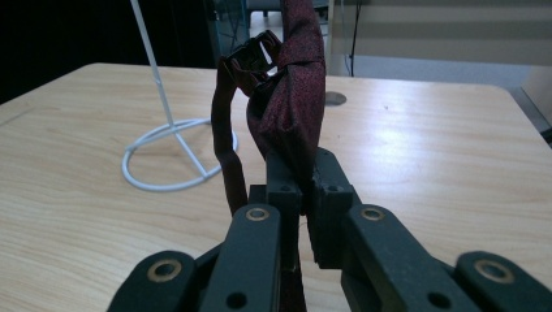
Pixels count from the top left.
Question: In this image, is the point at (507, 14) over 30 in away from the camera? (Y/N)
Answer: Y.

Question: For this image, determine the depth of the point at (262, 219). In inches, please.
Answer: 2.8 in.

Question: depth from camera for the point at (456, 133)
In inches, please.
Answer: 13.3 in.

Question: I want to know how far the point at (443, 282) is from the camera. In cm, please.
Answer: 5.1 cm.

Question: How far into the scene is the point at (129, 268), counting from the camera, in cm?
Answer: 22.3 cm.

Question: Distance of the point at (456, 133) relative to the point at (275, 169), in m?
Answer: 0.332 m.

